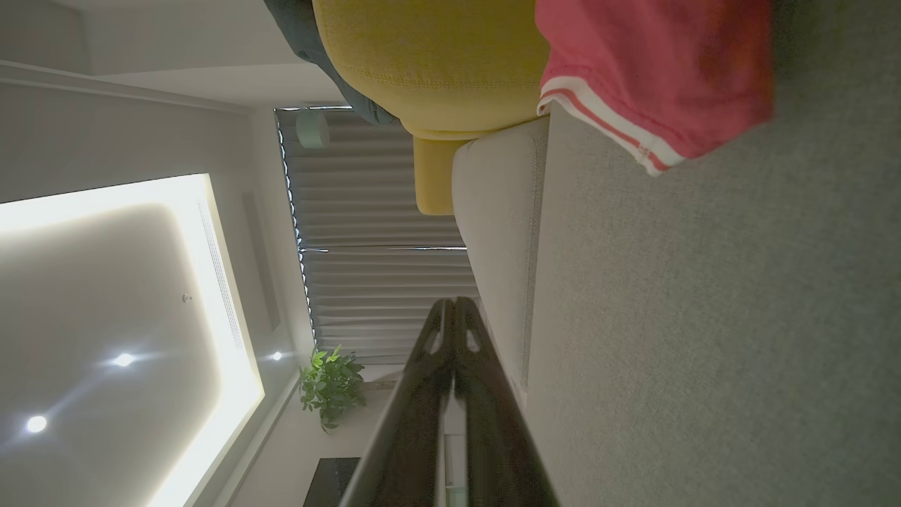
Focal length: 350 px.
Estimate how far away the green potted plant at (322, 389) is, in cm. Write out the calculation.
True span ≈ 73.3 cm
Endpoints: (302, 406), (356, 363)
Apparent span = sqrt((356 - 302)^2 + (406 - 363)^2) = 69 px
Depth = focal length * true span / apparent span = 350 * 73.3 / 69 = 371.8 cm
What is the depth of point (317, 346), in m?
4.330
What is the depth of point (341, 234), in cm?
384.3
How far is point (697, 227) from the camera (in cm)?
15.3
